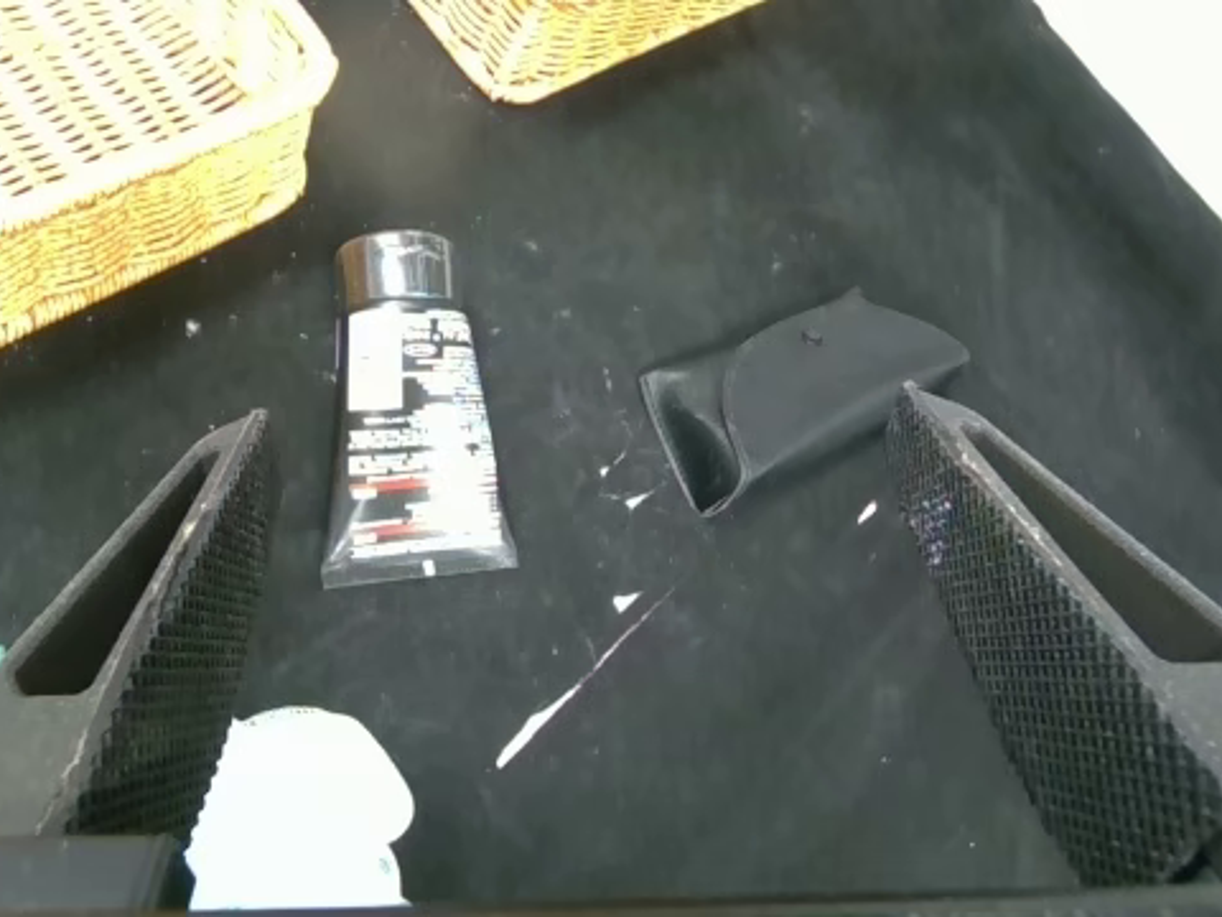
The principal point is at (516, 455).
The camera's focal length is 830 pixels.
how far is the tube from the camera along each axis (x right, y down, z forward)? give three numbers in centimeters.
(-3.7, 2.2, 30.7)
xyz of the black pouch relative to the camera, in centimeters, axes x right, y down, z forward.
(11.5, -2.3, 37.5)
